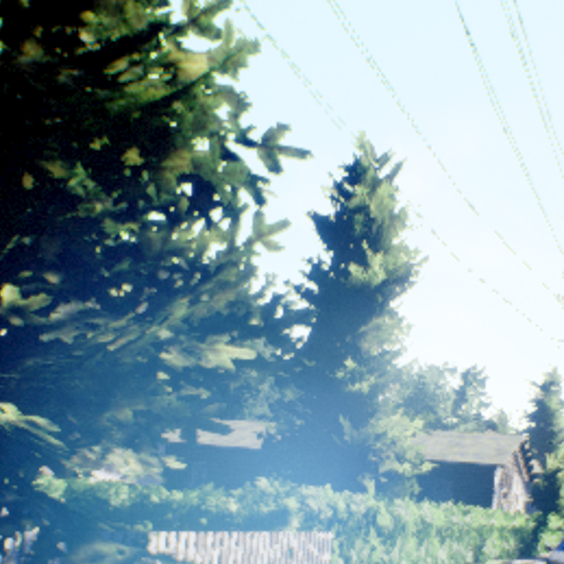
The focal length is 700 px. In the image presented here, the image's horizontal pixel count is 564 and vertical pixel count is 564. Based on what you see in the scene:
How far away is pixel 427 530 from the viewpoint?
18.2 metres

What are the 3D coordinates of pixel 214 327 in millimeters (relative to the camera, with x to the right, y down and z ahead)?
(-589, 472, 6564)

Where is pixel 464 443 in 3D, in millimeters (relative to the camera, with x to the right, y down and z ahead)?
(10127, 8934, 36588)

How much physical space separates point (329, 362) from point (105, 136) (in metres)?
30.0

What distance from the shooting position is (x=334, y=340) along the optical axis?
115 ft

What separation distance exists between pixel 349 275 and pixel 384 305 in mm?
2367

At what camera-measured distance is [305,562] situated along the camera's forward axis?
11.0 metres

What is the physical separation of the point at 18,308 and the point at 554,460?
49.8 meters

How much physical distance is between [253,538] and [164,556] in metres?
5.05

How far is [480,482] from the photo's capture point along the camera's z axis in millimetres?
33186

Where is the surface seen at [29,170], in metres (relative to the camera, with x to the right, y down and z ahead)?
(-1.60, -0.65, 5.03)

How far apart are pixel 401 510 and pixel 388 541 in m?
0.85

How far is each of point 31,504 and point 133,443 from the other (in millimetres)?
1166

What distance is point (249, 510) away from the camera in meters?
10.5

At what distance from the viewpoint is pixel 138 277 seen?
6111 mm

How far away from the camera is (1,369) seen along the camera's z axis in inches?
193

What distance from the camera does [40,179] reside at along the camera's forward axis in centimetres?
503

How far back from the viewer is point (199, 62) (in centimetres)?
674
